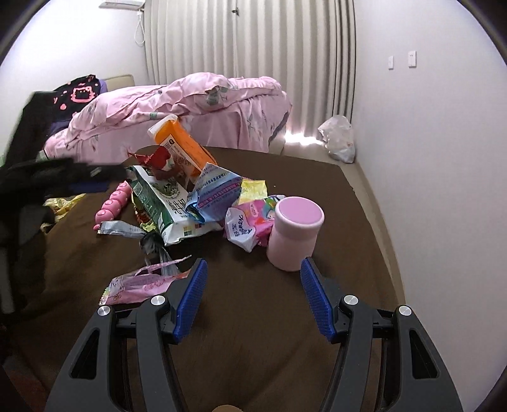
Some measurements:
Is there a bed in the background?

Yes, with pink bedding.

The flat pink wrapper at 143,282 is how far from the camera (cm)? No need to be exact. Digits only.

16

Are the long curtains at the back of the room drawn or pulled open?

The long curtains are drawn closed.

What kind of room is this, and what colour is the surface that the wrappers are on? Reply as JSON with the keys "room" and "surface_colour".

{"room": "bedroom", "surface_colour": "dark brown"}

